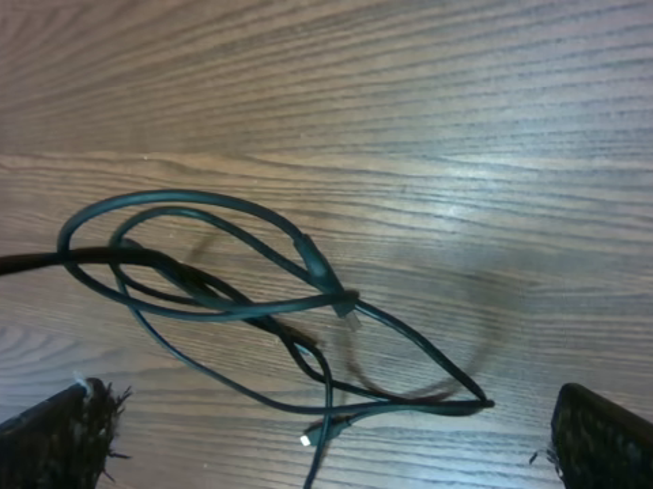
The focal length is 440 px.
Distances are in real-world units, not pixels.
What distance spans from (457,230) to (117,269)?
0.27m

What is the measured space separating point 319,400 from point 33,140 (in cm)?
33.6

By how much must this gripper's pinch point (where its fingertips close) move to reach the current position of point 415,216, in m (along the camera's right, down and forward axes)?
(0.054, -0.052, 0.185)

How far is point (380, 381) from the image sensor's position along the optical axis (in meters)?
0.30

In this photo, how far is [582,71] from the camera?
0.24 metres

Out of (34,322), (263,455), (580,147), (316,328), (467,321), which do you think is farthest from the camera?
(34,322)

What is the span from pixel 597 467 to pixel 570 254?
196 millimetres

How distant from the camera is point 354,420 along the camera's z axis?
0.30 meters

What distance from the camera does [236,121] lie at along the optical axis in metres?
0.32

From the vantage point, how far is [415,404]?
288mm

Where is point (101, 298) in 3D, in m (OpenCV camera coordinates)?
(-0.191, 0.046, 0.380)

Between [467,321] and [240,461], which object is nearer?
[467,321]

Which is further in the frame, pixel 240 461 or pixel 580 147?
pixel 240 461

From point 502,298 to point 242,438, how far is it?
8.63 inches

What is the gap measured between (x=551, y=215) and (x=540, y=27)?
0.353 feet

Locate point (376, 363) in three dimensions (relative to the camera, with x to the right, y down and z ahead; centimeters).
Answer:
(3.4, 8.0, 29.6)

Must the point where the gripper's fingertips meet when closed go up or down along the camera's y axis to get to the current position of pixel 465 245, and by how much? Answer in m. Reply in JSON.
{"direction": "up", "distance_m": 0.034}

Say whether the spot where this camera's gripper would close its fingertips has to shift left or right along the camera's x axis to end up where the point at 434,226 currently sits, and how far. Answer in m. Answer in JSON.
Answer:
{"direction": "right", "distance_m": 0.065}

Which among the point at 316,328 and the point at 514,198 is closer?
the point at 514,198

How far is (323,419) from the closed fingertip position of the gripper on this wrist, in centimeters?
23.6

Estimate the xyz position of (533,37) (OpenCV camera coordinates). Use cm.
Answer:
(12.0, -11.9, 24.7)

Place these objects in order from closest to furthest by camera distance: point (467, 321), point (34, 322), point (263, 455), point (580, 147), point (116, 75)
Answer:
point (580, 147) → point (467, 321) → point (263, 455) → point (116, 75) → point (34, 322)

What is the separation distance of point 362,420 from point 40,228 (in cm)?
32.7

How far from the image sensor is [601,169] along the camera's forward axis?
0.787ft

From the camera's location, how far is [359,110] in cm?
28.8

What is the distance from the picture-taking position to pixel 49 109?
0.39 metres

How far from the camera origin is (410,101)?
27.5 centimetres
